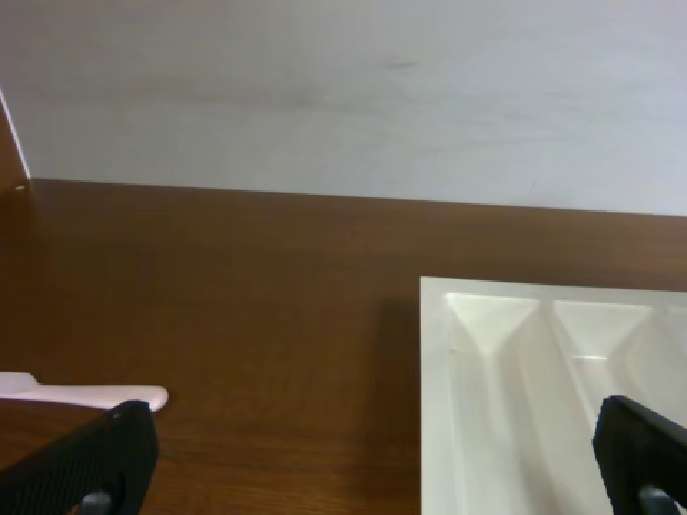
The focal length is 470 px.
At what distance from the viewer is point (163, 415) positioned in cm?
31.3

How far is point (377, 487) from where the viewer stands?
10.34 inches

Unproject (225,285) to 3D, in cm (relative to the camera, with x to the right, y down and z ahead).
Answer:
(-11.0, 2.6, 44.7)

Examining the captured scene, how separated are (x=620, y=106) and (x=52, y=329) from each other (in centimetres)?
62.1

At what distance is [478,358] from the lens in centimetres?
35.3

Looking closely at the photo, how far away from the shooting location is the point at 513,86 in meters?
0.53

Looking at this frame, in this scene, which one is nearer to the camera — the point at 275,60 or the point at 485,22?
the point at 485,22

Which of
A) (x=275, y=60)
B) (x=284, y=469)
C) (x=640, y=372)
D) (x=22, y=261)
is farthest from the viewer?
(x=275, y=60)

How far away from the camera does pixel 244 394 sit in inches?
12.91

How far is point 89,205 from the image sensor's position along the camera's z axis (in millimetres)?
608

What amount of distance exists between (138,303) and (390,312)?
0.22m

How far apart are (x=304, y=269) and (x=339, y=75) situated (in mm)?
245

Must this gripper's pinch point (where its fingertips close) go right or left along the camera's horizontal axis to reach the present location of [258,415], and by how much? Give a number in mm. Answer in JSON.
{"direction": "left", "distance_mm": 62}

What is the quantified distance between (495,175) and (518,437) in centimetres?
37.1

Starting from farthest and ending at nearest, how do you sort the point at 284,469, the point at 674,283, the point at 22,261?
1. the point at 22,261
2. the point at 674,283
3. the point at 284,469

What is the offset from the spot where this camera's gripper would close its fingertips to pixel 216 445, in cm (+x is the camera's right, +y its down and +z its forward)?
(-8.4, 8.2, 19.6)

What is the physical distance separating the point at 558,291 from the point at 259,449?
0.24 m

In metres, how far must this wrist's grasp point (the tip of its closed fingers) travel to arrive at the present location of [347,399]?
0.23

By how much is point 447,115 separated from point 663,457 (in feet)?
1.74

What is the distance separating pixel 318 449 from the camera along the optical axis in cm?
28.6

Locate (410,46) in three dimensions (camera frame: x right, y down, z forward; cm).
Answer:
(7.7, -24.1, 52.5)

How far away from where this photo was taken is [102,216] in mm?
578

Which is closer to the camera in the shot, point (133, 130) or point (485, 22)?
point (485, 22)

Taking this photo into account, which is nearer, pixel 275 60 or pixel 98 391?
pixel 98 391

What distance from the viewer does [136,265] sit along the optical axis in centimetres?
48.1

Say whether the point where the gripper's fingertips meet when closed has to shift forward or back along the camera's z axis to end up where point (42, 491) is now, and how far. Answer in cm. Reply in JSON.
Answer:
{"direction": "back", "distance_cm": 2.7}

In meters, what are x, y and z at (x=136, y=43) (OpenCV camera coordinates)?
(-0.245, -0.255, 0.571)
